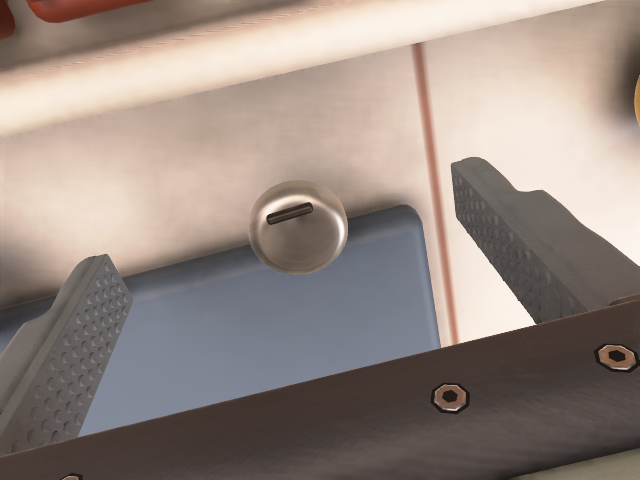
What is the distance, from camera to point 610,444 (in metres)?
0.049

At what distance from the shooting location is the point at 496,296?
22.1 centimetres

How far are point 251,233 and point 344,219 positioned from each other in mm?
29

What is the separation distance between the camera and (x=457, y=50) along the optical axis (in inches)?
6.46

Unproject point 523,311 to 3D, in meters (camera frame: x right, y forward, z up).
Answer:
(0.099, 0.227, -0.035)

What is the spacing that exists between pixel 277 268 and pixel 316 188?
0.030 m

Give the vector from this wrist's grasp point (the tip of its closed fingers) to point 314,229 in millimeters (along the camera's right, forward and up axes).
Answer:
(10, -6, 1)

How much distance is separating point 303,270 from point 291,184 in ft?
0.095

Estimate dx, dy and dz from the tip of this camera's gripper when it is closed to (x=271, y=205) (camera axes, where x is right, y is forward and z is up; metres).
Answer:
(-0.003, -0.011, 0.009)

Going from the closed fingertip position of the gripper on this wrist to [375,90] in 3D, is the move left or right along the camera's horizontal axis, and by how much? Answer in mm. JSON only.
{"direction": "right", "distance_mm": 31}

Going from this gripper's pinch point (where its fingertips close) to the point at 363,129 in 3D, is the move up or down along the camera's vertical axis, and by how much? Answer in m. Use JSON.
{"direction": "up", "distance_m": 0.039}

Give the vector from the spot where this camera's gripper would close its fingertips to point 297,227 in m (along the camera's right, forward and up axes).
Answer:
(0.005, -0.007, 0.002)

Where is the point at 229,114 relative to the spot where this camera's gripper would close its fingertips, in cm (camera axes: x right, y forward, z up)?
(-2.1, 1.5, 4.3)

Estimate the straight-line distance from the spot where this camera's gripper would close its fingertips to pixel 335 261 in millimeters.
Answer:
35

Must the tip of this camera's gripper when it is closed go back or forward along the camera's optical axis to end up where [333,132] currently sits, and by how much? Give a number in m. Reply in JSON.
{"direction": "forward", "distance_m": 0.022}

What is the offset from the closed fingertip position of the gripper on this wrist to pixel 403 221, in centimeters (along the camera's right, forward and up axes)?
(4.3, 2.6, 0.5)

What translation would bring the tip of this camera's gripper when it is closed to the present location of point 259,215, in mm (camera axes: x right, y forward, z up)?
(-7, -9, 6)

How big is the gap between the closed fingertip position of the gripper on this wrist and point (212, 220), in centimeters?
4.8

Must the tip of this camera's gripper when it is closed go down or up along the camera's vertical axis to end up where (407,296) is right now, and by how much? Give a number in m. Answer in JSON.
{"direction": "down", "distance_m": 0.025}

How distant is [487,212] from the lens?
12.2 centimetres
